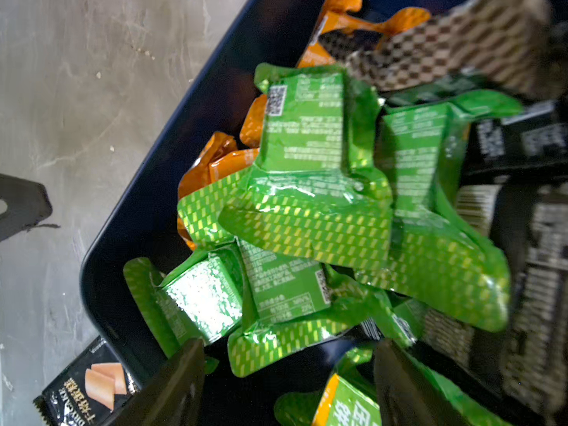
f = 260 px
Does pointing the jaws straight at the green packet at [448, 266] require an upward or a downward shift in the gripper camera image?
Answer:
up
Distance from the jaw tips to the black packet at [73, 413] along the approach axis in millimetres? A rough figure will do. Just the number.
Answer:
33
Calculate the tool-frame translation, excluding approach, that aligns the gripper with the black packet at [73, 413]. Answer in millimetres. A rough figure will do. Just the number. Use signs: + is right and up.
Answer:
(-141, -107)
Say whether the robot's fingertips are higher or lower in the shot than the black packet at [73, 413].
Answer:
higher
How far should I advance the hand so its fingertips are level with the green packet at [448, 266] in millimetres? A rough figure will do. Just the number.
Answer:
7
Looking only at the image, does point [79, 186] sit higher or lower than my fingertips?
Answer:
higher
